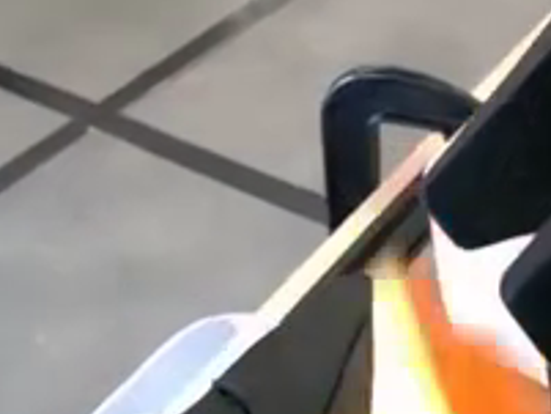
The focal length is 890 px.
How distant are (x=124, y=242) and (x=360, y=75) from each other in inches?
52.62

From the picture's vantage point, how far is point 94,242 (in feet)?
5.765

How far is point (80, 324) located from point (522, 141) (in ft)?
5.031

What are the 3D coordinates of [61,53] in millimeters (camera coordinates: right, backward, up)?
(-535, -2332, 393)

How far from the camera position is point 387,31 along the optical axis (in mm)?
2236

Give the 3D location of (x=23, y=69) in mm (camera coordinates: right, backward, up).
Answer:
(-617, -2290, 343)

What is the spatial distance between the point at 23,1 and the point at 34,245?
1.076 meters

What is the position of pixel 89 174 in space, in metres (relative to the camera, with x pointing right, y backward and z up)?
(-0.382, -1.923, 0.071)

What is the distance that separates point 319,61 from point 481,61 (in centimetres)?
39.1

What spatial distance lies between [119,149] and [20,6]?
814mm

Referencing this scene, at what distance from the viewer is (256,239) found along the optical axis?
1704mm

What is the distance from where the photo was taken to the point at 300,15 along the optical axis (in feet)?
7.719

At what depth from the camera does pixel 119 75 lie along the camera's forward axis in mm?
2217

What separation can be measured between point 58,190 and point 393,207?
155.5 centimetres

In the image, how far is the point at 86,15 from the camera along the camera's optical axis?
2479 mm

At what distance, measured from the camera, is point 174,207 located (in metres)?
1.808

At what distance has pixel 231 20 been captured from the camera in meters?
2.367

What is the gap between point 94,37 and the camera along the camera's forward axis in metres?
2.378
